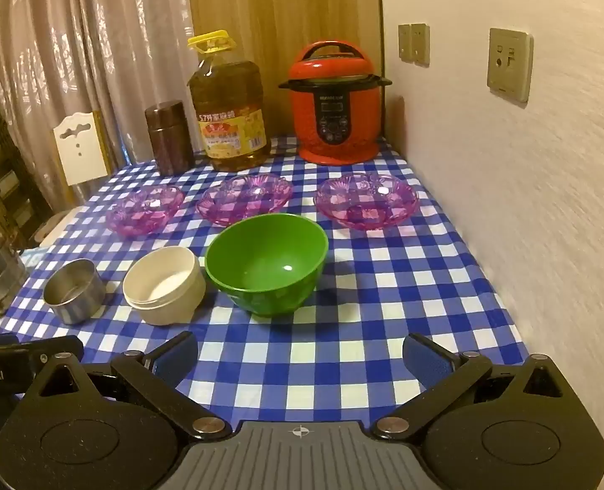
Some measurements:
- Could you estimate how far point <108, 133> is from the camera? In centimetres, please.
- 154.4 centimetres
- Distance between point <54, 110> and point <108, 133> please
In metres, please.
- 0.512 metres
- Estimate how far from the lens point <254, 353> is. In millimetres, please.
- 345 millimetres
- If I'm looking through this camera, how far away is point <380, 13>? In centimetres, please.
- 67.2 centimetres
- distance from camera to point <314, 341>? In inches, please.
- 13.8 inches
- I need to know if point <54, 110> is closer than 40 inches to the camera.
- nope
